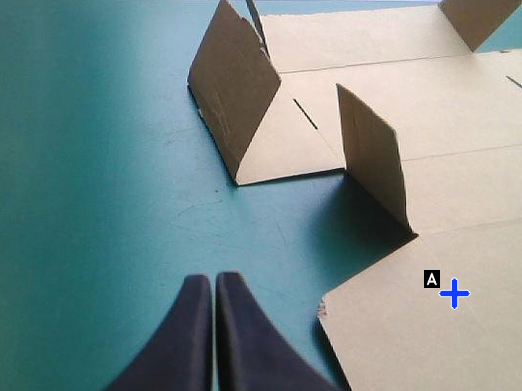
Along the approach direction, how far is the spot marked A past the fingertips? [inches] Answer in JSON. {"answer_in": 6.9}
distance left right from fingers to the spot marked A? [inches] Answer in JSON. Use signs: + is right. {"right_in": 6.5}
